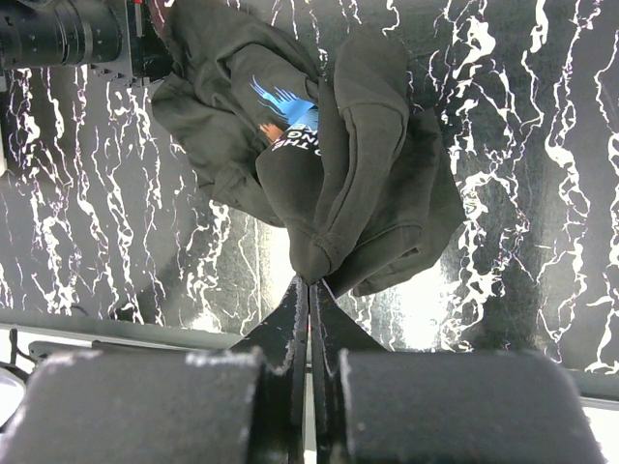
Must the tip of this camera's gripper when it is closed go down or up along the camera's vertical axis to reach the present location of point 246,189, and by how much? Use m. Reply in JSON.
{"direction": "up", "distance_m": 0.070}

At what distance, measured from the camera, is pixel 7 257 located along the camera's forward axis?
0.614 meters

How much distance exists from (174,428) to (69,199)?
637 mm

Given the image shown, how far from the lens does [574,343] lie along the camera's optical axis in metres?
0.408

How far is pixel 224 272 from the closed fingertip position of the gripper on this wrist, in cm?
37.9

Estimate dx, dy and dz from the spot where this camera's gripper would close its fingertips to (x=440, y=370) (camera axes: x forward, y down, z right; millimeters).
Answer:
(-116, -8, 13)

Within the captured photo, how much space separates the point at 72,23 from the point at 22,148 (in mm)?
346

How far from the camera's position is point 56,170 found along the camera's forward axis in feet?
1.813

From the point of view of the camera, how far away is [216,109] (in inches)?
16.13

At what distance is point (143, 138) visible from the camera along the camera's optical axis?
19.78 inches

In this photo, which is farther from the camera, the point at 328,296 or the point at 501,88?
the point at 501,88

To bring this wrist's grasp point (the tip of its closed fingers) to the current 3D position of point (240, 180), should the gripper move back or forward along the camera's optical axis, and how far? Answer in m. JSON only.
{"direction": "forward", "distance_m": 0.266}

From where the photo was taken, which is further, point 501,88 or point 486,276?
point 486,276

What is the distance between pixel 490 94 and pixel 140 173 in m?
0.441

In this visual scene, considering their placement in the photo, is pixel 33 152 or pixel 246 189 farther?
pixel 33 152

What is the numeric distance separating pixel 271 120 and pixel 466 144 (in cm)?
20.6

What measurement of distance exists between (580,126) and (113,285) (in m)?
0.624

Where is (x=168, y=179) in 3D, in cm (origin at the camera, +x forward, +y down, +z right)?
(50.4, -7.6, -19.3)

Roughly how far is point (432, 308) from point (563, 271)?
5.57 inches

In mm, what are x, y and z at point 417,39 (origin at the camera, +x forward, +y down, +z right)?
(392, -206, 109)

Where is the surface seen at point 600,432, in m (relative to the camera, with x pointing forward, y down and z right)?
(0.416, 0.218, 0.318)

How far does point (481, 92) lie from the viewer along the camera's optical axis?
386 mm

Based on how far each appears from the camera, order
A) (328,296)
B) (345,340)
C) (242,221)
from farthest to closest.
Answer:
(242,221), (328,296), (345,340)

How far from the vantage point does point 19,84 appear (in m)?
0.540

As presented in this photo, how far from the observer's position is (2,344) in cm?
65.7

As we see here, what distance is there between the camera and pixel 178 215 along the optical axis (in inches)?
20.11

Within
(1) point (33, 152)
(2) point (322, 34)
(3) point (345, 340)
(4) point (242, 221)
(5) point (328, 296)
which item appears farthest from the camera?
(1) point (33, 152)
